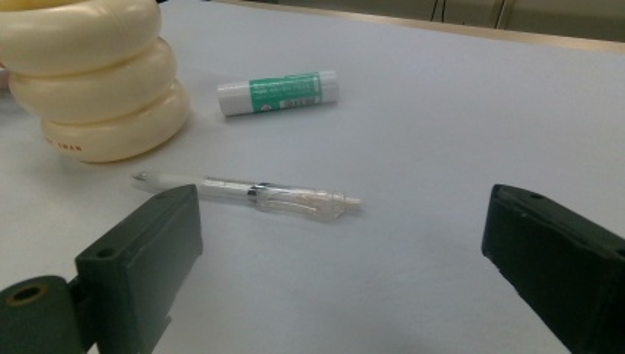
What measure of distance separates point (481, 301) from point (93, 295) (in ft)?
0.460

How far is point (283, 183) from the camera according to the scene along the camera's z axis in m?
0.199

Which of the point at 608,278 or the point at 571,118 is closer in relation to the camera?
the point at 608,278

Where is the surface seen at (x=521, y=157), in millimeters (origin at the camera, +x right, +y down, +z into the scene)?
(133, -12, 203)

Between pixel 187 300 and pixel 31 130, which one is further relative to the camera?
pixel 31 130

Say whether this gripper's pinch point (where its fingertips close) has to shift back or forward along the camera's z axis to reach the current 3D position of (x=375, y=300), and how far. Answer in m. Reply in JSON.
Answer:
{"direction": "forward", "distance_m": 0.028}

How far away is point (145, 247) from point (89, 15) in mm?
172

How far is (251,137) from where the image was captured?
239 millimetres

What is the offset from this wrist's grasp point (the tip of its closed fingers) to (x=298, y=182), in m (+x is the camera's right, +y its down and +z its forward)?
(-0.017, -0.003, 0.087)

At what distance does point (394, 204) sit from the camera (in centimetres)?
18.1

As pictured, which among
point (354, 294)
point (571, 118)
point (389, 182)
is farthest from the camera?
point (571, 118)

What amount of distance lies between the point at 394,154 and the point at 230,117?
136 mm

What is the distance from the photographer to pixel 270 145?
0.756 feet

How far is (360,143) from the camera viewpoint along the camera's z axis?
0.224 meters

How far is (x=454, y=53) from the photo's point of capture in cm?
32.5

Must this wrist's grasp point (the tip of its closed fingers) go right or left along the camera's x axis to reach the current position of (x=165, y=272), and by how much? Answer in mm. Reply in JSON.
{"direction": "left", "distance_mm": 43}

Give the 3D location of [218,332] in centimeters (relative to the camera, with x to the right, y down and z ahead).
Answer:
(-3.9, 6.5, 13.4)

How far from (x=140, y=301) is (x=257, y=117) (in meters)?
0.210

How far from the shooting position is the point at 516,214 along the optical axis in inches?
3.15

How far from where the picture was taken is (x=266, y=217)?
0.180m

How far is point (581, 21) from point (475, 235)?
142.8cm

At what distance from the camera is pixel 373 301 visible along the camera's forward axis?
0.140m

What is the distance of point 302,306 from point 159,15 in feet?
0.682

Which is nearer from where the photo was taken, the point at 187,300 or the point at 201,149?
the point at 187,300

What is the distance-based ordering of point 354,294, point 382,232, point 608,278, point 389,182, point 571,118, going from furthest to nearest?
point 571,118 > point 389,182 > point 382,232 > point 354,294 > point 608,278

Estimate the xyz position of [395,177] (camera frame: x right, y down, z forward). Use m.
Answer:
(0.051, 0.001, 0.196)

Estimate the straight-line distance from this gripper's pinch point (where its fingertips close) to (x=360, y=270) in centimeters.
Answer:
5.6
